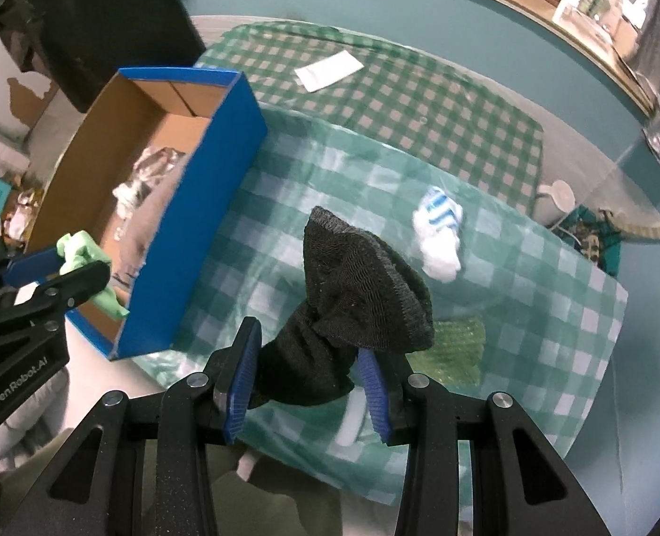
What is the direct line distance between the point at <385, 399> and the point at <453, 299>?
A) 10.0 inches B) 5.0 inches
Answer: A
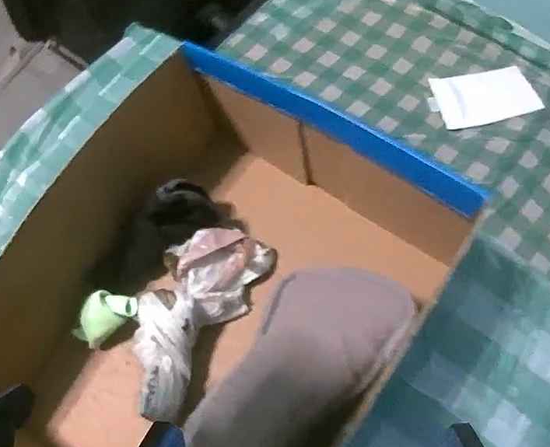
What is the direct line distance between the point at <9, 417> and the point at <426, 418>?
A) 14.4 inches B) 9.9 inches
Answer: B
